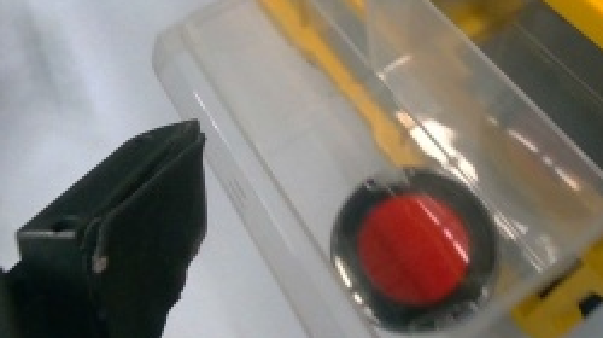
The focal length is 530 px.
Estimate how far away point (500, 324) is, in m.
0.293
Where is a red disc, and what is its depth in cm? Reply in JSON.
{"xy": [413, 235], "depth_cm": 18.6}
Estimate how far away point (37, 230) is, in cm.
6.2
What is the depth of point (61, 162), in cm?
35.7
